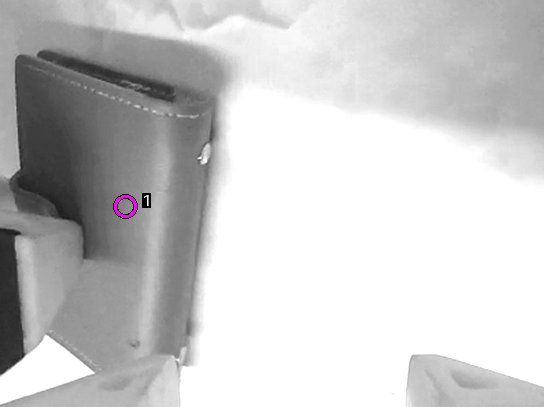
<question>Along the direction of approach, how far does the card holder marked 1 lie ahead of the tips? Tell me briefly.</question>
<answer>Roughly 7.3cm ahead of the tips.</answer>
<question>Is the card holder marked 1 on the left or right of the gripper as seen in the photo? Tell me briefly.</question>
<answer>The card holder marked 1? left.</answer>
